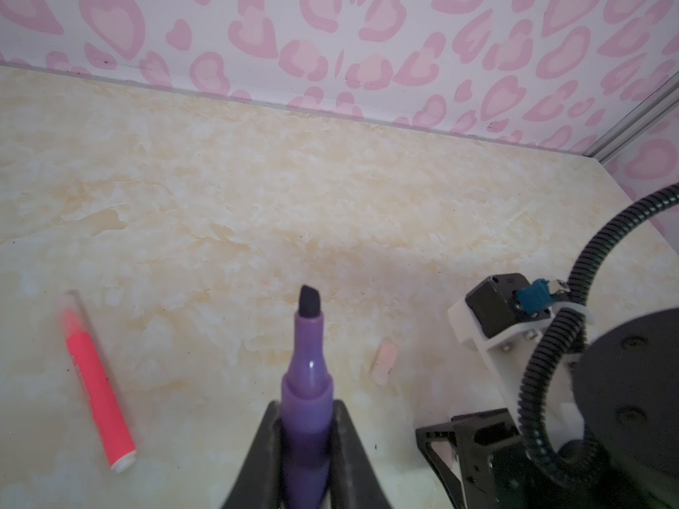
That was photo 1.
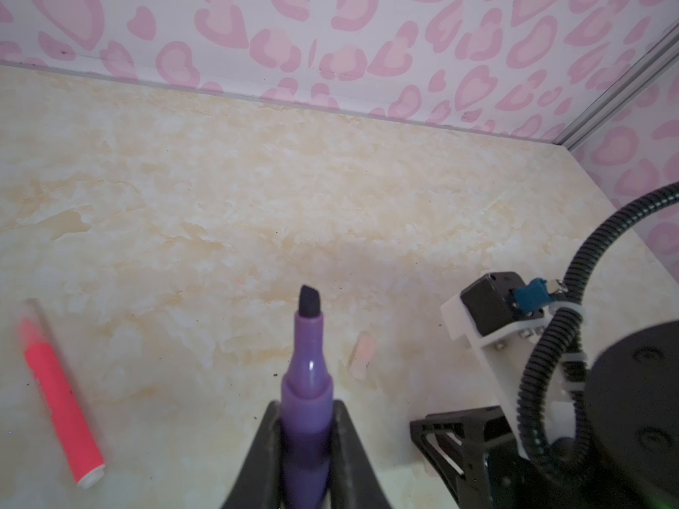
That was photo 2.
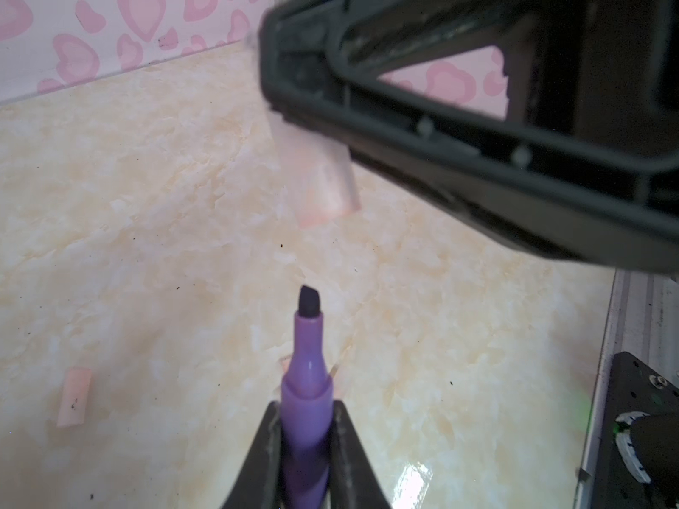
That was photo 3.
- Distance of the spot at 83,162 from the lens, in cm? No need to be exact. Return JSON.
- {"result_cm": 30}
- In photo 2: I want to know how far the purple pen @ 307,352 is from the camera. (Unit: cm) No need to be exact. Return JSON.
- {"result_cm": 7}
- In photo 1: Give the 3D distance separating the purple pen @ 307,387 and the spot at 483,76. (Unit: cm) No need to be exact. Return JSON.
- {"result_cm": 58}
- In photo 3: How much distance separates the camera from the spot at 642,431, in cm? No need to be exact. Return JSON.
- {"result_cm": 30}
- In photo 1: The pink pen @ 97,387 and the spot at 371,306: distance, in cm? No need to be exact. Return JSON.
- {"result_cm": 24}
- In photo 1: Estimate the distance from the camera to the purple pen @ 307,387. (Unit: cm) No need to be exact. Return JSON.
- {"result_cm": 7}
